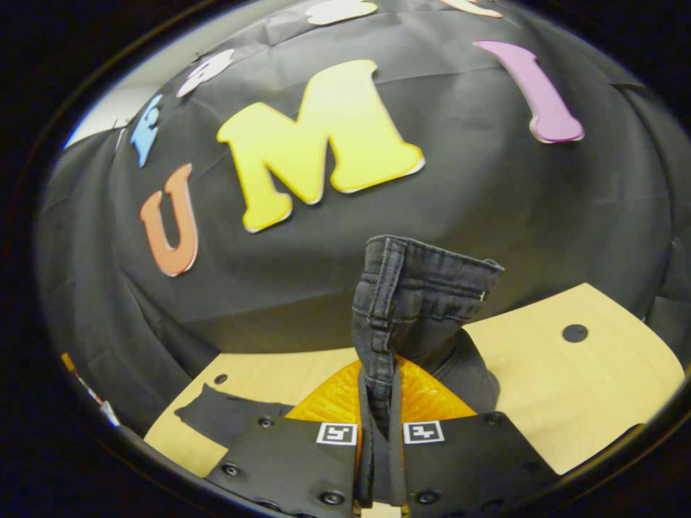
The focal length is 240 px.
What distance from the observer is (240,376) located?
0.53 m

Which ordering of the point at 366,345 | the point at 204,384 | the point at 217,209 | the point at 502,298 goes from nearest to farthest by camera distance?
the point at 366,345, the point at 502,298, the point at 217,209, the point at 204,384

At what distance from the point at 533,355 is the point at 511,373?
0.191 feet

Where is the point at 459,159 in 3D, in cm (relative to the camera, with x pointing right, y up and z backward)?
(17.6, 18.5, -30.4)

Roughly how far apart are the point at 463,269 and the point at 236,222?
1.507 feet

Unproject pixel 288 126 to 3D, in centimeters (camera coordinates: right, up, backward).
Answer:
(-11.5, 27.8, -35.6)

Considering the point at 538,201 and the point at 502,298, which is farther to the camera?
the point at 502,298

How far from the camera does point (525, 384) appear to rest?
211mm

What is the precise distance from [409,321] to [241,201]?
43.9 centimetres

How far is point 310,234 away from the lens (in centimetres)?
40.9

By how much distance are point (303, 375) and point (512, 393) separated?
0.44m

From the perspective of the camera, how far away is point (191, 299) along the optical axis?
54.0 centimetres

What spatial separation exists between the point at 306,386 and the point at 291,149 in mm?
538

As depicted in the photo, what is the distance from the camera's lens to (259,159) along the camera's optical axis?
38.9 cm

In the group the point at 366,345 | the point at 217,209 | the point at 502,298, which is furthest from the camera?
the point at 217,209

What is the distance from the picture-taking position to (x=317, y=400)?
87 millimetres

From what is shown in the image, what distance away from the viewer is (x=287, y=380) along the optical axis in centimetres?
46.4

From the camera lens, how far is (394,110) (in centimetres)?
30.6

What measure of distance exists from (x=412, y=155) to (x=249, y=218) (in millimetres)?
332

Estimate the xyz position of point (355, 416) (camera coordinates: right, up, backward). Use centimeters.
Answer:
(0.1, -7.3, -7.4)

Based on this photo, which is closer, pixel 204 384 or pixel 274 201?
pixel 274 201

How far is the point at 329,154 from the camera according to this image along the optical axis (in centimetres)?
35.5

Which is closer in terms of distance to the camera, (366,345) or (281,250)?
(366,345)
